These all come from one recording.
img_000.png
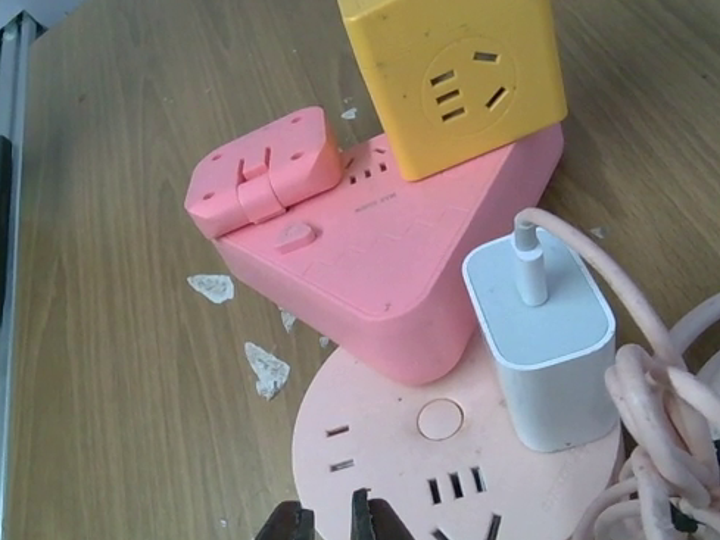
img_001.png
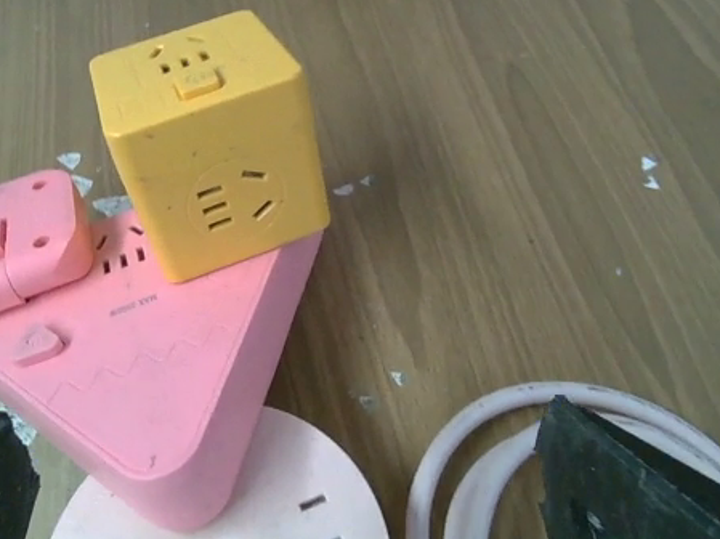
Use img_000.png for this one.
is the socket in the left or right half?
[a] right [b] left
[a]
